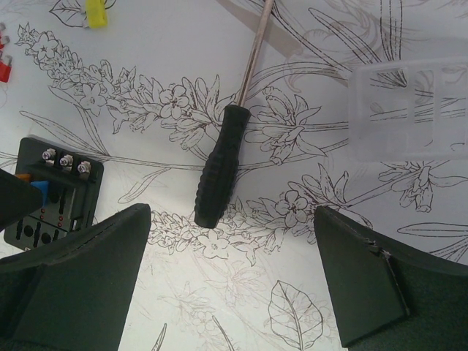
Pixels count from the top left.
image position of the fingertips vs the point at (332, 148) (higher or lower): lower
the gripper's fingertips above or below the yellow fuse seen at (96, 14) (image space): below
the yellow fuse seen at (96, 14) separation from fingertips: 0.159 m
